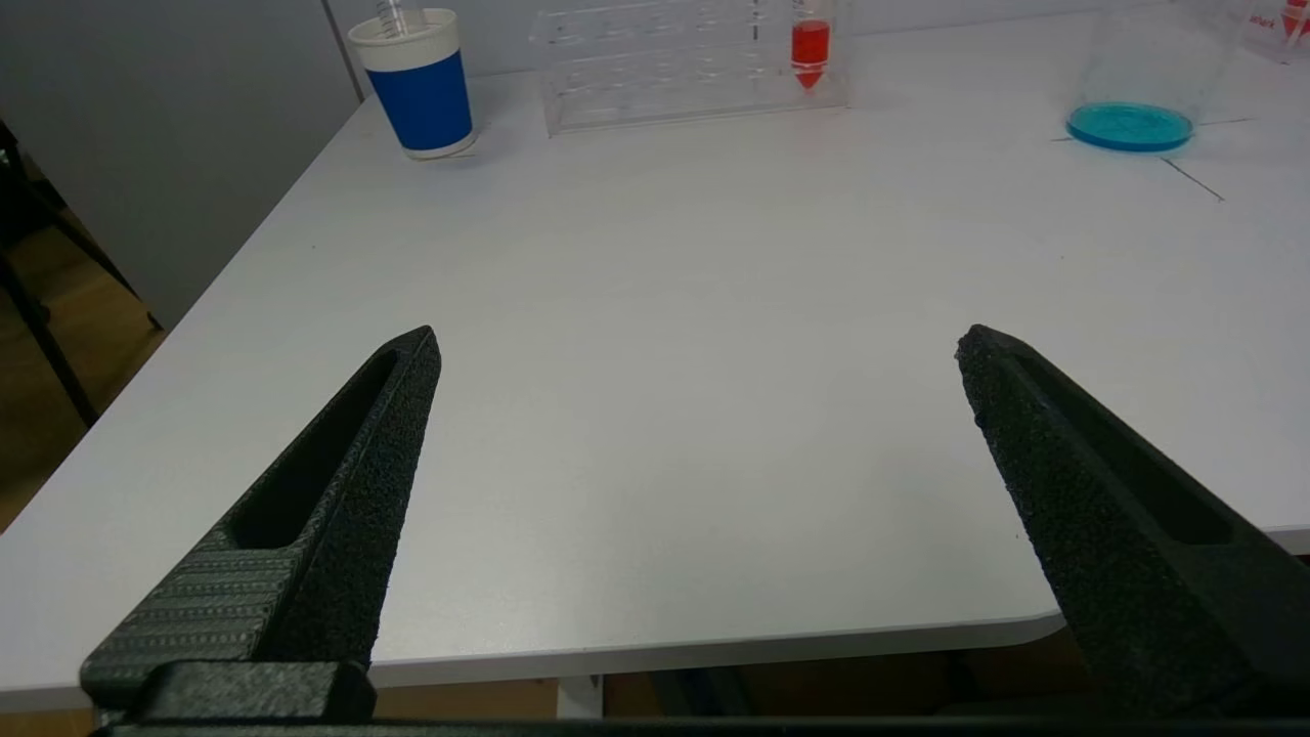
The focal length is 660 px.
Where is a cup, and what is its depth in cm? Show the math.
Pixel: (411, 62)
Edge pixels: (377, 93), (464, 77)
Size in pixels = sqrt((464 - 377)^2 + (93 - 77)^2) = 88 px
True size ≈ 6.5 cm
Depth = focal length * true size / size in pixels = 660 * 6.5 / 88 = 48.8 cm
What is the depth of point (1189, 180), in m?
0.387
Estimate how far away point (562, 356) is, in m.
0.332
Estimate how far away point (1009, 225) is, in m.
0.374
